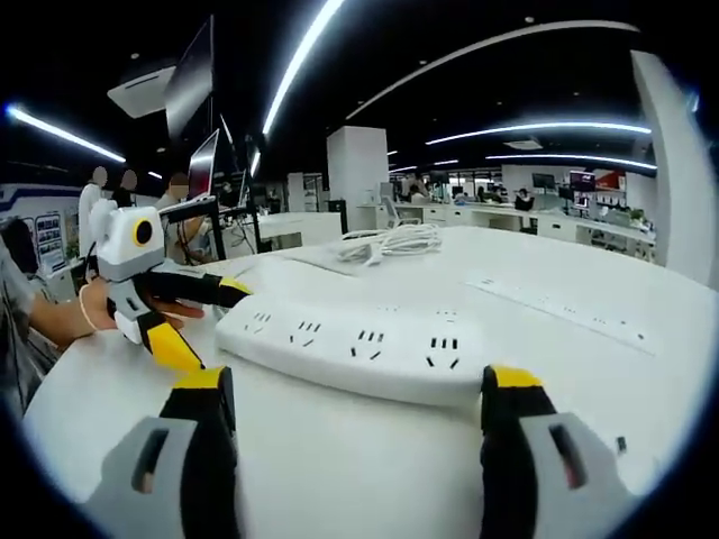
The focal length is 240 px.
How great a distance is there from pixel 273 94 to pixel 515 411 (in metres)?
4.091

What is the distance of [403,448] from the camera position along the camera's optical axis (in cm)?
9.6

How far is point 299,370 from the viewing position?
14.4 centimetres

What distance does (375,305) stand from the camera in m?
0.263

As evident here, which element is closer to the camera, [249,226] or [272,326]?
[272,326]

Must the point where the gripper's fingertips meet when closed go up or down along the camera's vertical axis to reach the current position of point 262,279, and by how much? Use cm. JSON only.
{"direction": "up", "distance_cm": 3.8}

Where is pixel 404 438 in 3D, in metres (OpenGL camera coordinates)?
(0.024, -0.091, -0.102)

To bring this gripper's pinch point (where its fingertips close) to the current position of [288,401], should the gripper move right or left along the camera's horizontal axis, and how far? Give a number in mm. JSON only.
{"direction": "left", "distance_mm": 58}

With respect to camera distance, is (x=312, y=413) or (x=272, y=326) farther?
(x=272, y=326)

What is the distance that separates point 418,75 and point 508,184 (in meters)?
3.138

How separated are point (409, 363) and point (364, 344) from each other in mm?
31

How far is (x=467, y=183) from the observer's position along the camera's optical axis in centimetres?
467.9

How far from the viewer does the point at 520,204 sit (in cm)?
232.7

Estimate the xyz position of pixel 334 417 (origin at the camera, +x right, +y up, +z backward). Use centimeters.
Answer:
(-1.5, -8.8, -12.1)

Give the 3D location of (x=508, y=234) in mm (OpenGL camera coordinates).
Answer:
(502, 118, -682)

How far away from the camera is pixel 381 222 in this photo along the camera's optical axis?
3.692 m

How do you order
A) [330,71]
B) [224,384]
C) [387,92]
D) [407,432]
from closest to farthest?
[224,384] → [407,432] → [330,71] → [387,92]

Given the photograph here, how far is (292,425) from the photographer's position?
11.4 centimetres

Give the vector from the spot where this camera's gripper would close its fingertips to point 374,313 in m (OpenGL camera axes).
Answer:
(0.000, 0.024, -0.038)

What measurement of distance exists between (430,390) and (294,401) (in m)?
0.086

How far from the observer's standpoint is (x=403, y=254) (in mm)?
461

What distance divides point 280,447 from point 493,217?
290.6cm

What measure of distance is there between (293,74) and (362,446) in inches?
135.33

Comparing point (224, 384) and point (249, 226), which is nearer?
point (224, 384)

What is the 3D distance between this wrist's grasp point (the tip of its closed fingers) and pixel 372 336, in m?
0.021

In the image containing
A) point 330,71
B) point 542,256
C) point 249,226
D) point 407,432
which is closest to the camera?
point 407,432

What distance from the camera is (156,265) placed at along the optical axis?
19.1cm
